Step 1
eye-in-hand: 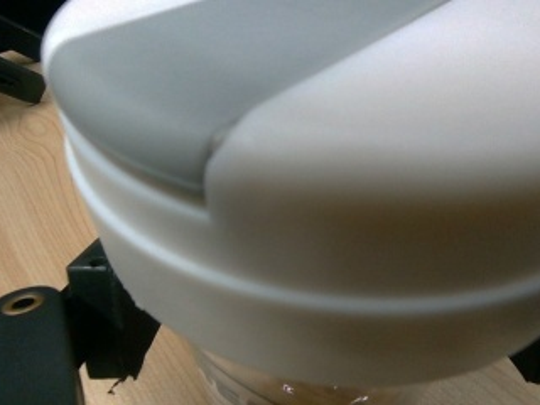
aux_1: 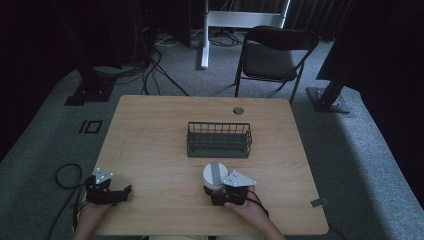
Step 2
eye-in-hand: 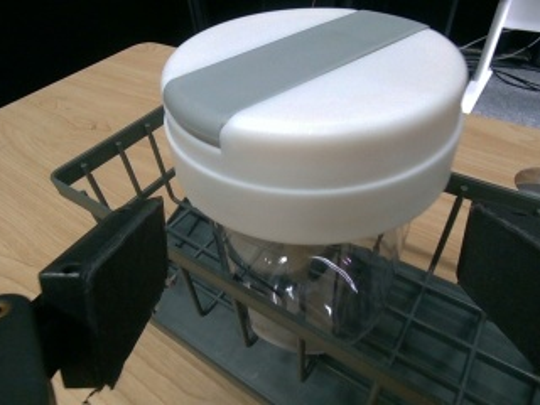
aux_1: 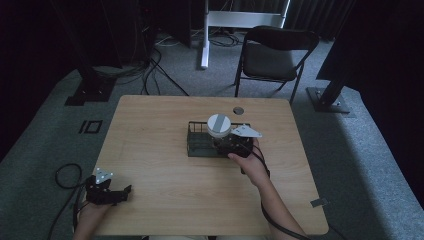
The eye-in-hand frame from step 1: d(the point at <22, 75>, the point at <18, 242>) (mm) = 152
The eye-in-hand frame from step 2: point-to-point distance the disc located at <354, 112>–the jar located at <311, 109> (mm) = 9
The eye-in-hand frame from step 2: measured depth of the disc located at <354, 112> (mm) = 74
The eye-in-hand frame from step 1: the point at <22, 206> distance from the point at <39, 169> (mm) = 33
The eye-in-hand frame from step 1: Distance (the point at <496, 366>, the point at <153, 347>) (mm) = 120
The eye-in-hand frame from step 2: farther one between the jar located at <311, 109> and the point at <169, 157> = point at <169, 157>
